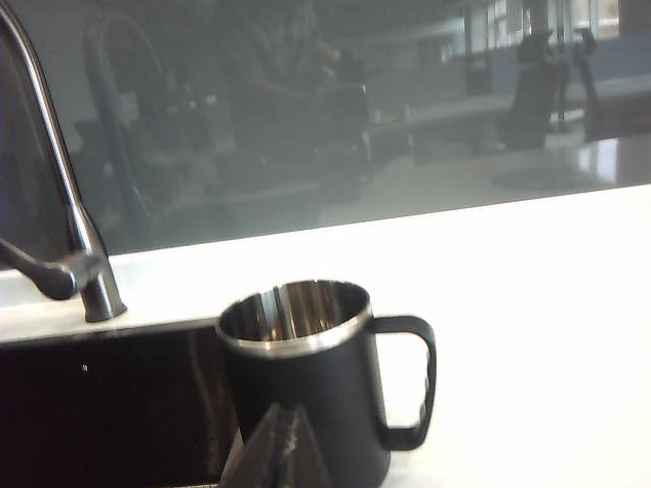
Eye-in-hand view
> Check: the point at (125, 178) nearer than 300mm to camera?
no
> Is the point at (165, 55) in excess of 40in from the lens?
no
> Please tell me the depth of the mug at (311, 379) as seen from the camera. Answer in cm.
Depth: 21.8cm.
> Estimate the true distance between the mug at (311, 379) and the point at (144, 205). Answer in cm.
Roughly 47.7cm.
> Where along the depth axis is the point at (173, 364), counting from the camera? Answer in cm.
The camera is 49.0cm from the point at (173, 364).
